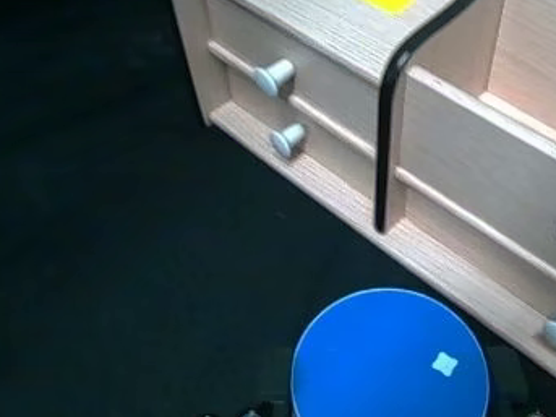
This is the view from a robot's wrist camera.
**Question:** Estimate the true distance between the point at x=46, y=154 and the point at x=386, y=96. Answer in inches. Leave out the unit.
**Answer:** 7.2

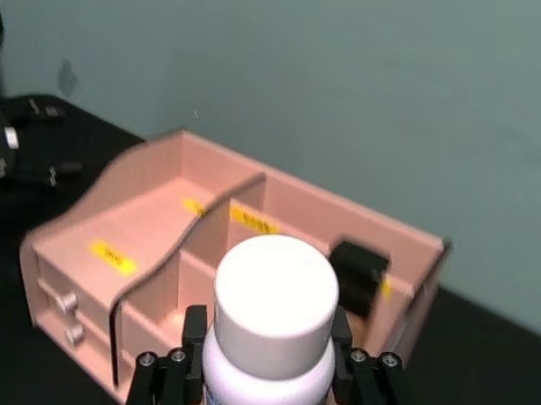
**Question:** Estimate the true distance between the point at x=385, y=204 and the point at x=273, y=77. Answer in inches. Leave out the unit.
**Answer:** 8.2

